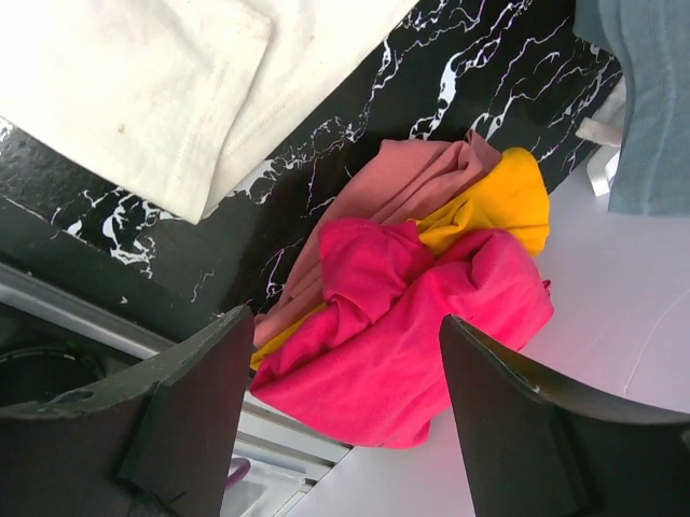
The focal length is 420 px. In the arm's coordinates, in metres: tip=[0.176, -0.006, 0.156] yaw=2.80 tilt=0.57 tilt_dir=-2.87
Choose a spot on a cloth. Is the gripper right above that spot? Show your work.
Cloth: pixel (358, 374)
Going straight down, the gripper lands at: (235, 183)
Offset right in the picture: about 0.043 m
Offset up in the picture: about -0.113 m
Picture right, in the arm's axes = (cos(yaw), sin(yaw)) = (cos(2.80), sin(2.80)) = (-0.942, 0.335)
Picture up, in the arm's axes = (-sin(yaw), cos(yaw)) = (-0.335, -0.942)
Move = offset right * picture right + offset up * picture up = 0.043 * (-0.942, 0.335) + (-0.113) * (-0.335, -0.942) = (-0.003, 0.121) m
Goal = tip + move = (0.176, -0.006) + (-0.003, 0.121) = (0.173, 0.115) m
Length of the move = sqrt((-0.003)^2 + 0.121^2) = 0.121 m
Lined up (within 0.02 m)? 0.121 >= 0.02, so no
